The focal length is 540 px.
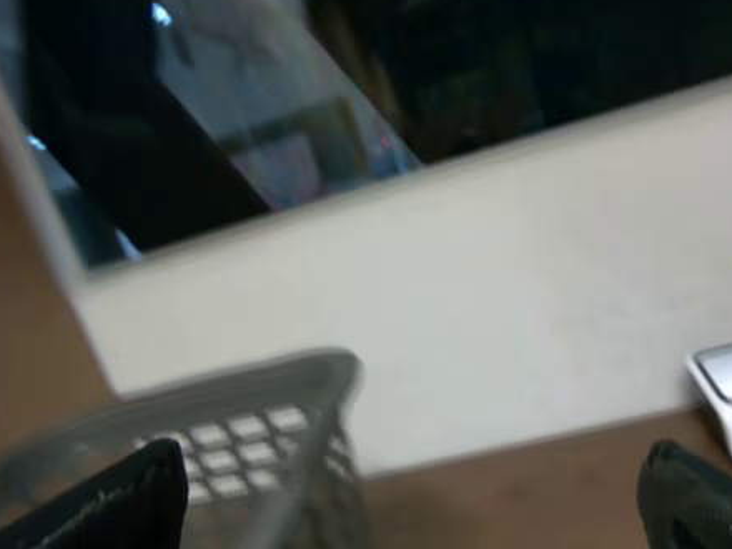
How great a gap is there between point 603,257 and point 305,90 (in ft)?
1.392

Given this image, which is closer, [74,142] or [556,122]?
[556,122]

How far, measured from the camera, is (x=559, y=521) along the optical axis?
55.7 cm

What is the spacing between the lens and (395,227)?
67.9 centimetres

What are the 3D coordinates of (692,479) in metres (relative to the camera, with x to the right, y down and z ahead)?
(0.048, 0.030, 0.074)

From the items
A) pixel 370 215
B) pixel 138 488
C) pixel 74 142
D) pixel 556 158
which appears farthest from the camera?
pixel 74 142

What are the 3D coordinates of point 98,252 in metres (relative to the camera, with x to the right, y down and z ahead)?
(-0.371, -0.031, 0.789)

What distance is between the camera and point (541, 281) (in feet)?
2.171

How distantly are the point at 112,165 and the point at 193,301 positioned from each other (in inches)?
8.42

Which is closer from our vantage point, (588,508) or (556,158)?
(588,508)

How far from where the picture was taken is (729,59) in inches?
23.23

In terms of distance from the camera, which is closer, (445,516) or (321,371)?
(321,371)

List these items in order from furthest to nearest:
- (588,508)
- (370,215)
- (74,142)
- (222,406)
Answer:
(74,142)
(370,215)
(588,508)
(222,406)

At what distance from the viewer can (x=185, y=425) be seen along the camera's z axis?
448 millimetres

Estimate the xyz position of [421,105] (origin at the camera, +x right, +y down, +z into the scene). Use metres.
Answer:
(0.070, -0.209, 0.666)

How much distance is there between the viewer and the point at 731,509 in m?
0.065

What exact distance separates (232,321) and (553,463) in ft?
1.501

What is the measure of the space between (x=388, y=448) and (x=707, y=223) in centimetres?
50.4

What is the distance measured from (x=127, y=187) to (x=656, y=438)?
2.489ft

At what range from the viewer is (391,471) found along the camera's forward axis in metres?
0.762

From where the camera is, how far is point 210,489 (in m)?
0.459

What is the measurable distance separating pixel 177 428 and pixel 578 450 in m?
0.483

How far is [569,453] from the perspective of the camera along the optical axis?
2.171ft
